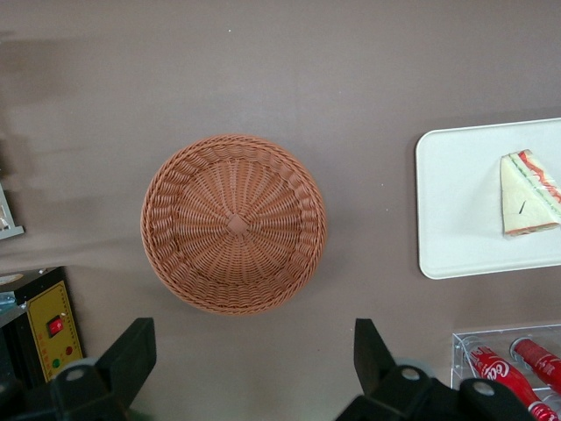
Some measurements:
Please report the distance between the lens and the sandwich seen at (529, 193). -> 0.538 m
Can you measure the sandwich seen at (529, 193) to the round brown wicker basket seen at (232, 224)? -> 0.484 m
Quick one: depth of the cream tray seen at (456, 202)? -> 0.600 m
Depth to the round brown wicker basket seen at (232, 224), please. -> 0.585 m
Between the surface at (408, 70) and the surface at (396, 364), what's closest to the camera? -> the surface at (396, 364)
